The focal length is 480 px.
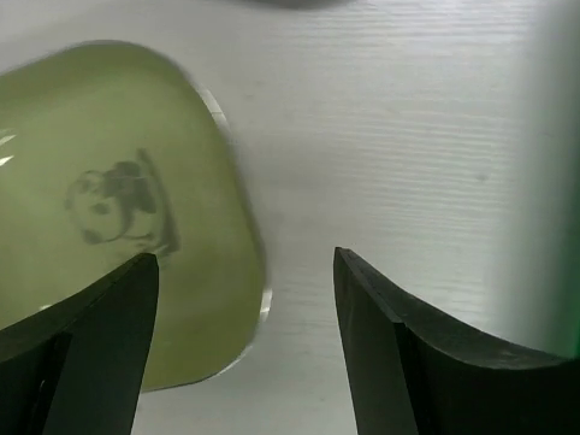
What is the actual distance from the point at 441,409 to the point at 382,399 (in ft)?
0.10

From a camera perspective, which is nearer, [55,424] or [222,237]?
[55,424]

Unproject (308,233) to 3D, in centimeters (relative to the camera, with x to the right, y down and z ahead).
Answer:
(0.8, 0.7, 21.1)

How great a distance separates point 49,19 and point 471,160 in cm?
18.8

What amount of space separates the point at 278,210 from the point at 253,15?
8.2 cm

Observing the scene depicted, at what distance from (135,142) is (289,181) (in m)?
0.07

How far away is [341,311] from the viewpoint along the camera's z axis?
140mm

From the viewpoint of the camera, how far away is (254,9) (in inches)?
7.40

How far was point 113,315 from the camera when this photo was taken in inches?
4.02

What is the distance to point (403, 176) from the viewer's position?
7.92 inches

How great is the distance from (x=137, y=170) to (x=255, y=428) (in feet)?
0.46

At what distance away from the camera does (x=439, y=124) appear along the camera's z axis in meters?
0.19

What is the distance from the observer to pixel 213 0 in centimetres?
18.8

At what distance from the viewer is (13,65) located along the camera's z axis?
0.20 metres

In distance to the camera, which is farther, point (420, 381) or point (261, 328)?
point (261, 328)

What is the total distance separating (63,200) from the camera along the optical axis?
0.709 feet

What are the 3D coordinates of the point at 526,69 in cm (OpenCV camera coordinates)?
(9.1, -5.7, 18.6)

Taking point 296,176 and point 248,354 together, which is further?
point 248,354

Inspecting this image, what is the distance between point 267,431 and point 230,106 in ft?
0.53

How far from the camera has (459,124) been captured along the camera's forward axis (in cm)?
19.4

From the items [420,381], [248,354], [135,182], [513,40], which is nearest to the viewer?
[420,381]

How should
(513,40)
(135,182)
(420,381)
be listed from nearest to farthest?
(420,381) < (513,40) < (135,182)

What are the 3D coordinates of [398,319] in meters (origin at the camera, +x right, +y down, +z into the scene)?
(0.020, 0.019, 0.091)
